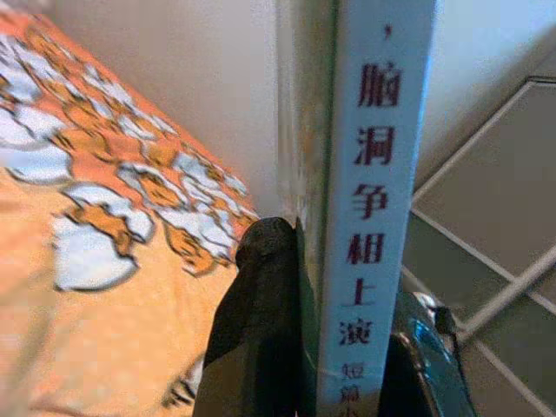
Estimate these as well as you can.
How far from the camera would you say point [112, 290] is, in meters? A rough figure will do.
0.40 m
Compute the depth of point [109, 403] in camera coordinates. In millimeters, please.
303 mm
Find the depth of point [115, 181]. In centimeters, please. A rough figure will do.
63 cm
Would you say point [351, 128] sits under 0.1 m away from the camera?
yes
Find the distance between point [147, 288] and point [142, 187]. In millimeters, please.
296 mm
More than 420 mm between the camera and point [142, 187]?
yes
